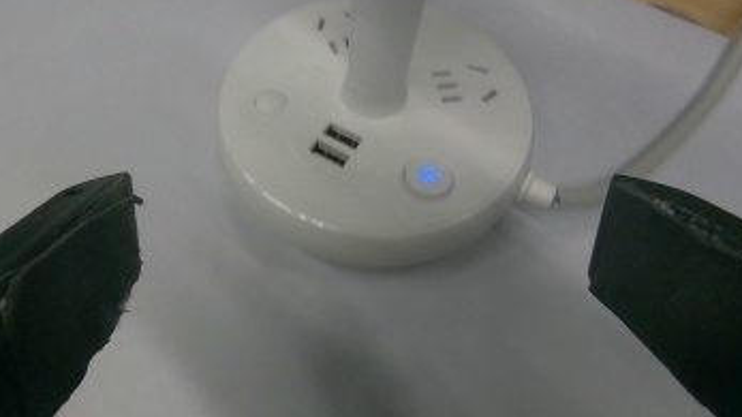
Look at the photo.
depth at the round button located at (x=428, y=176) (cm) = 15.1
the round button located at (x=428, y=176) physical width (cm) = 1.5
